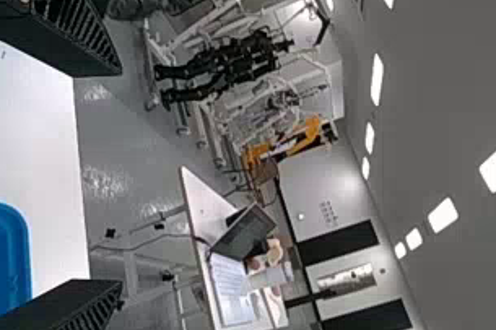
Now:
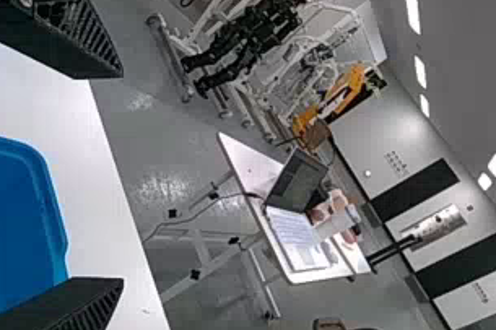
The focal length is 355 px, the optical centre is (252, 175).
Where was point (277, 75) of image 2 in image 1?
[242, 104]
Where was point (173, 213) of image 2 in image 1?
[110, 233]
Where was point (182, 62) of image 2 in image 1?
[155, 69]
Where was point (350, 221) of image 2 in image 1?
[283, 278]
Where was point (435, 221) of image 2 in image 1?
[349, 276]
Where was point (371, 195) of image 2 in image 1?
[299, 239]
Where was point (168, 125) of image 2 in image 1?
[124, 130]
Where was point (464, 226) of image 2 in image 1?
[373, 287]
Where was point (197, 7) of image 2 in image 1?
[184, 20]
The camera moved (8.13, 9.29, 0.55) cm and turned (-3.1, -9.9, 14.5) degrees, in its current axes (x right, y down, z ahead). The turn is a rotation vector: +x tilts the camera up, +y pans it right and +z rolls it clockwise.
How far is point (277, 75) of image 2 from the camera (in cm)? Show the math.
In image 1: (242, 104)
Lens distortion: small
With the camera's turn undone = (242, 104) rotated by (3.1, 9.9, -14.5) degrees = (283, 81)
Disparity in x = 283 - 277 = 6 px, too small to triangulate
Estimated depth ≈ 521.5 cm
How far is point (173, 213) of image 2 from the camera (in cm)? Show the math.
In image 1: (110, 233)
Lens distortion: small
With the camera's turn undone = (110, 233) rotated by (3.1, 9.9, -14.5) degrees = (193, 236)
Disparity in y = 236 - 213 = 23 px
Pixels from centre = 236 - 175 = 61 px
Depth = (focal length * move down - pixels from centre * move ahead) / disparity = (355 * 9.29 - 61 * 0.55) / 23 = (3297.95 - 33.55) / 23 = 3264.4 / 23 = 141.9 cm
